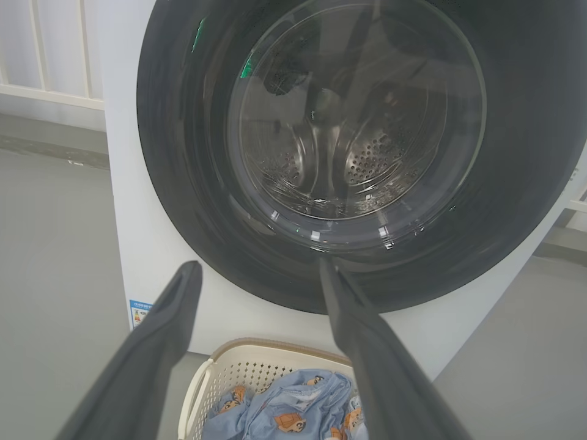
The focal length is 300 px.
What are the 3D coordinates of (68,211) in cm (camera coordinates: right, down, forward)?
(-66.2, -2.5, 83.3)

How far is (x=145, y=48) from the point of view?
26.8 cm

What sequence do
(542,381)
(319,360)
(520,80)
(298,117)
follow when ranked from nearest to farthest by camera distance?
(520,80) < (298,117) < (319,360) < (542,381)

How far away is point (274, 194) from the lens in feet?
1.321

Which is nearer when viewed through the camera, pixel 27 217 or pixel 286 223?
pixel 286 223

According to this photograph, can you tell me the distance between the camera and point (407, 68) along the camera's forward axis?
12.72 inches

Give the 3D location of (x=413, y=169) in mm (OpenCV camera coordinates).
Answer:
(147, -63, 388)

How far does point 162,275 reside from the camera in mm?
449

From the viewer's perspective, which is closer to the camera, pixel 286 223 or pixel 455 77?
pixel 455 77

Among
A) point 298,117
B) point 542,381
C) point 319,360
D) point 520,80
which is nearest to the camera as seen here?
point 520,80

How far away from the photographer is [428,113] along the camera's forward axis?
34.8 cm

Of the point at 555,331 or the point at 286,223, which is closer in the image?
the point at 286,223

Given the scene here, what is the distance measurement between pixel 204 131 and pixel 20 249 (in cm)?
68.8

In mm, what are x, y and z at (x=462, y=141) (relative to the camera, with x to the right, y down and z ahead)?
(186, -87, 345)

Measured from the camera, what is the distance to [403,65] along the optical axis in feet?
1.053

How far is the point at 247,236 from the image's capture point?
0.391 metres

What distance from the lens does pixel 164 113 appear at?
0.984 ft

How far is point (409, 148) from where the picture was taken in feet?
1.236

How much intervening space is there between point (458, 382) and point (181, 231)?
24.67 inches

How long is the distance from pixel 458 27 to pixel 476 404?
2.143 feet

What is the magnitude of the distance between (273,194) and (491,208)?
0.832 ft

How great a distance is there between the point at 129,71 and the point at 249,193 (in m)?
0.189

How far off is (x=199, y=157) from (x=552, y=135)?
0.360 m
